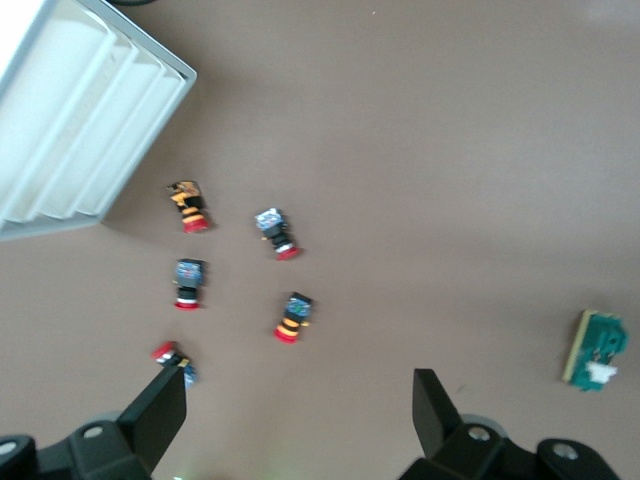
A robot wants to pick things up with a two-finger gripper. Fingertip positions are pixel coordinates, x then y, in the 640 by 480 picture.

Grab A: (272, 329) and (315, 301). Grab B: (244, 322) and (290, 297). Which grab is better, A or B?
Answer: A

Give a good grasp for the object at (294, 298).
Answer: [[279, 308], [308, 322]]

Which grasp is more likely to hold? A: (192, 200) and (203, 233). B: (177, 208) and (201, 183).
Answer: B

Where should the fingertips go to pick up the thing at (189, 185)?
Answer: [[188, 176], [207, 230]]

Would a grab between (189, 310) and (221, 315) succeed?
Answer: No

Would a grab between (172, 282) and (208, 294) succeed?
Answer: Yes

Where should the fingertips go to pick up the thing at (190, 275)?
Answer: [[175, 280], [208, 285]]

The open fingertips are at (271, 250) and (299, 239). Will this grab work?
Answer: Yes

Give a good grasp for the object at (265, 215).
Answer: [[263, 240], [293, 226]]

